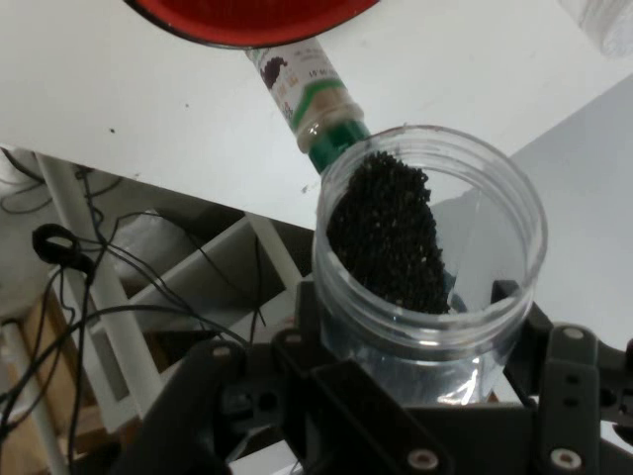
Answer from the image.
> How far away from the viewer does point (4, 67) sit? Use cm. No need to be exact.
27 centimetres
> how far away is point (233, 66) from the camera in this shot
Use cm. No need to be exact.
34 centimetres
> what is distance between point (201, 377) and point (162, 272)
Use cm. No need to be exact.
159 centimetres
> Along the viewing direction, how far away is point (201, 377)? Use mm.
127 millimetres
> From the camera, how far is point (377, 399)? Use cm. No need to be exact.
11 centimetres
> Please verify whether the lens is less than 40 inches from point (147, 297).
no
